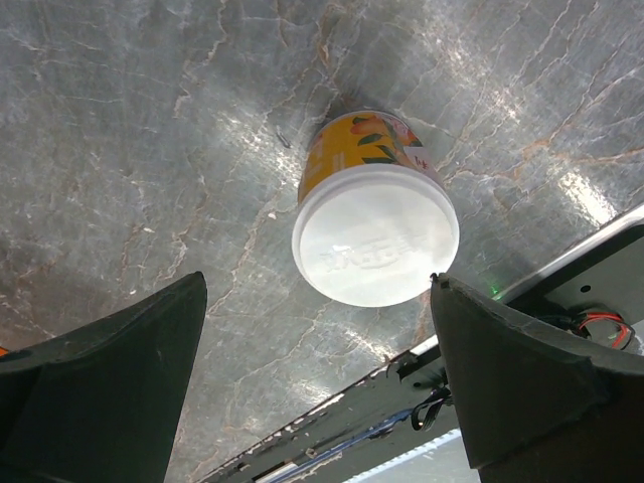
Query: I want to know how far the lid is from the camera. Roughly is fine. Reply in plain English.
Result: The distance from the camera to the lid is 6 inches.
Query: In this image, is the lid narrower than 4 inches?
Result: yes
